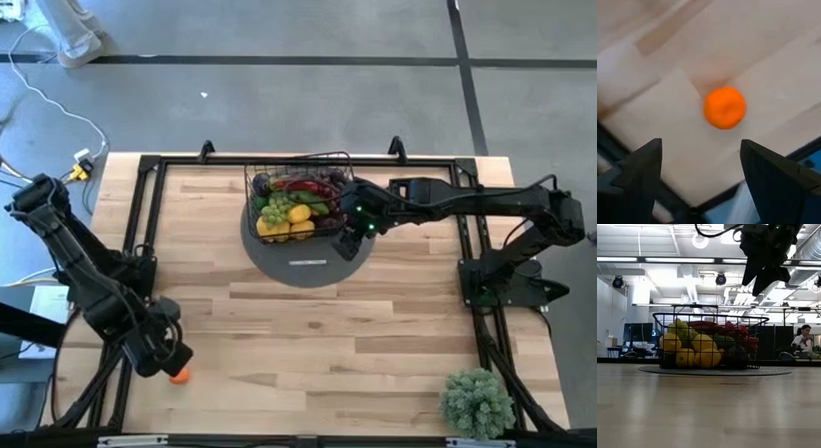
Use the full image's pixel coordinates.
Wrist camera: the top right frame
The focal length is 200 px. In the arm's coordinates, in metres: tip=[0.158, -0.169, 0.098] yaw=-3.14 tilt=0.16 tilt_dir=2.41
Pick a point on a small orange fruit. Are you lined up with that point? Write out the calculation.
Small orange fruit: at (724, 107)
Spot straight below the gripper: (683, 83)
Error right in the picture ≈ 0.038 m
Error up in the picture ≈ -0.018 m
Picture right, in the arm's axes = (cos(yaw), sin(yaw)) = (cos(-3.14), sin(-3.14)) = (-1.000, -0.002)
Picture up, in the arm's axes = (-sin(yaw), cos(yaw)) = (0.002, -1.000)
Move = error right × picture right + error up × picture up = 0.038 × (-1.000, -0.002) + (-0.018) × (0.002, -1.000) = (-0.038, 0.018) m
Target = tip + move = (0.158, -0.169) + (-0.038, 0.018) = (0.120, -0.151) m
Length of the move = √((-0.038)² + 0.018²) = 0.042 m
Lined up (within 0.02 m)? 0.042 ≥ 0.02, so no
